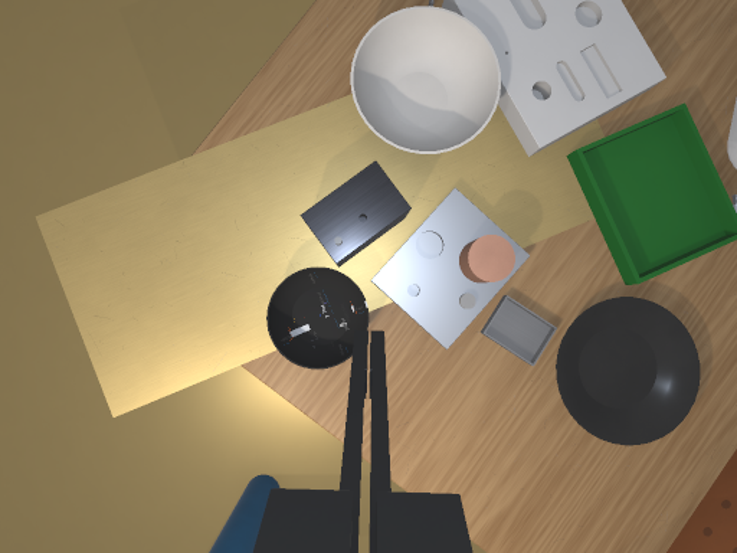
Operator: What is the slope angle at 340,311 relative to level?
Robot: about 1°
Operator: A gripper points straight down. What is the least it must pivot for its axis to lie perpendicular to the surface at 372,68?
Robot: about 50°
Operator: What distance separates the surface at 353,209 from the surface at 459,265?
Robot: about 14.2 cm
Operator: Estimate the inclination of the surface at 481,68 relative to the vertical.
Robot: about 31°
